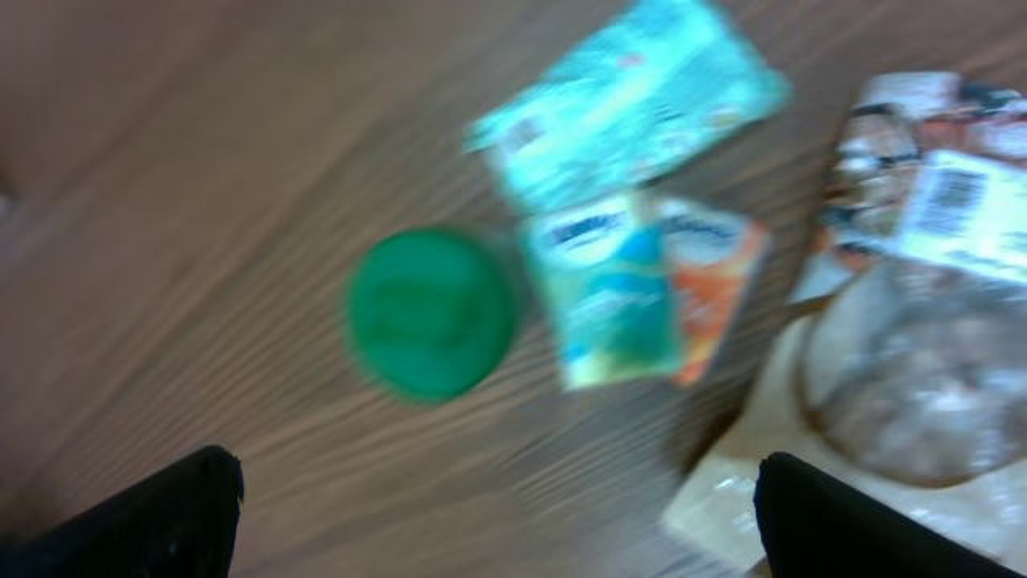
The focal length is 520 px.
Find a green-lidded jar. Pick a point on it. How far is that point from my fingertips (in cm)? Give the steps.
Where the fingertips would meet: pixel (507, 478), depth ≈ 9.5 cm
Green-lidded jar: pixel (437, 307), depth ≈ 19.3 cm
Forward = object depth - fingertip depth = 19.3 - 9.5 = 9.8 cm
Right of the fingertips ≈ -2.6 cm
Down from the fingertips ≈ -2.7 cm
Straight-line distance = √(forward² + right² + down²) = √(9.8² + (-2.6)² + (-2.7)²) = 10.5 cm
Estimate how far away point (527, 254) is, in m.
0.264
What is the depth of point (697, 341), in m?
0.227
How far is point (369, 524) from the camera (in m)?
0.318
